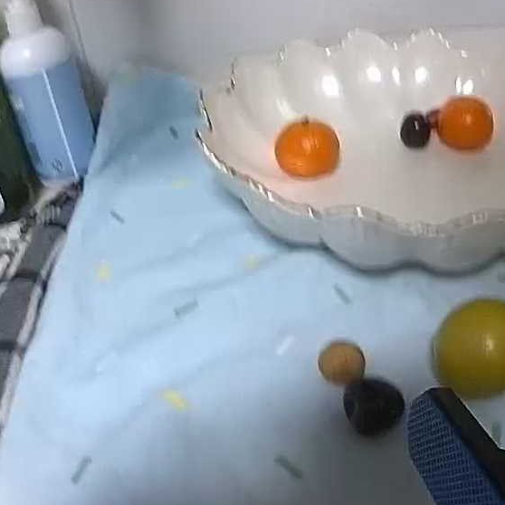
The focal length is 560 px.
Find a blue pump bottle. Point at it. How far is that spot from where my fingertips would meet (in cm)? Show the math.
Where the fingertips would meet: at (178, 377), depth ≈ 13.1 cm
Blue pump bottle: at (42, 105), depth ≈ 40.9 cm
Ahead = object depth - fingertip depth = 40.9 - 13.1 = 27.8 cm
Right of the fingertips ≈ -10.4 cm
Down from the fingertips ≈ -13.2 cm
Total distance = sqrt(ahead^2 + right^2 + down^2) = sqrt(27.8^2 + (-10.4)^2 + (-13.2)^2) = 32.5 cm
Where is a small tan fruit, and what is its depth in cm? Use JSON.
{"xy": [341, 363], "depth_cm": 25.1}
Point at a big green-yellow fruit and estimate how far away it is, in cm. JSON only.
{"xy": [479, 347], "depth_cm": 21.4}
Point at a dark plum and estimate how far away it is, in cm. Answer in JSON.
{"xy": [373, 405], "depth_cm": 22.4}
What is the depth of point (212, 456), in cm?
23.8
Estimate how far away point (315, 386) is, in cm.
25.9
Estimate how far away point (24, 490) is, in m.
0.233
